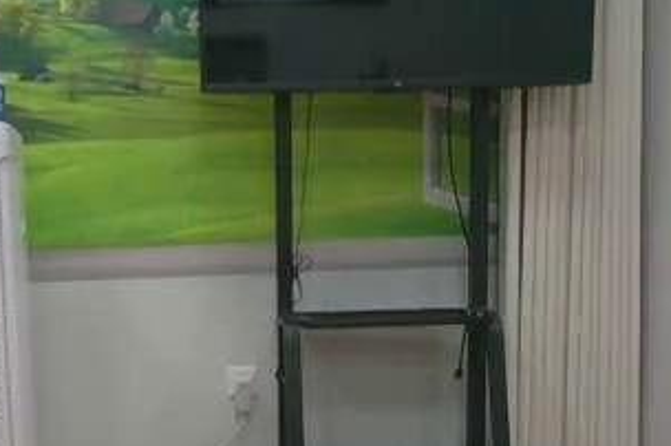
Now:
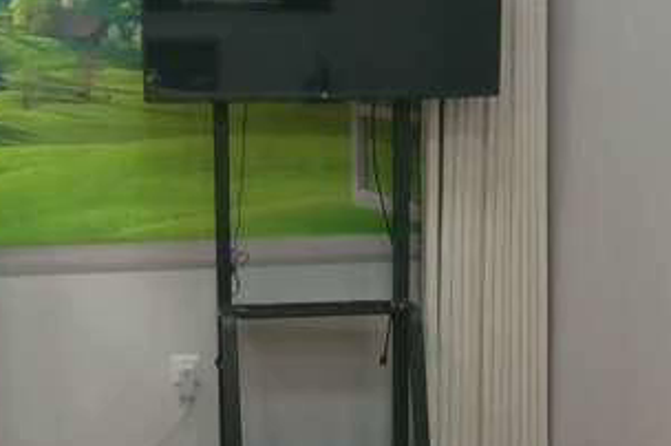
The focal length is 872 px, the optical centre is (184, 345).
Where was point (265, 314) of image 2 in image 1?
[330, 323]
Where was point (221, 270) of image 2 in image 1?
[282, 275]
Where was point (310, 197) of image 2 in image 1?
[377, 196]
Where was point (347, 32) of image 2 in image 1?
[423, 14]
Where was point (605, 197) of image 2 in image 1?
out of view
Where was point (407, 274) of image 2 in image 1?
[485, 280]
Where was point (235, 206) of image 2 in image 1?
[297, 205]
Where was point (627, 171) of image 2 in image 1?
out of view
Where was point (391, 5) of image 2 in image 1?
out of view
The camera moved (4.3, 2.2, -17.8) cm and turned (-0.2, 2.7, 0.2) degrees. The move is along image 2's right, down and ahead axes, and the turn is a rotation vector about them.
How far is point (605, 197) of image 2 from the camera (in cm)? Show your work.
Match in image 1: out of view, so can't triangulate
Depth ≈ 229.4 cm
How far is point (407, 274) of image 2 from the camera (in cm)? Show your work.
Match in image 1: (485, 280)
Lens distortion: small
Without the rotation = (485, 280) rotated by (0.2, -2.7, -0.2) degrees = (440, 277)
Disparity in x = 440 − 407 = 33 px
Pixels from centre = 440 − 184 = 256 px
Depth = (focal length × move right − pixels from centre × move ahead) / disparity = (872 × 4.3 − 256 × (-17.8)) / 33 = (3749.6 − (-4556.8)) / 33 = 8306.4 / 33 = 251.7 cm
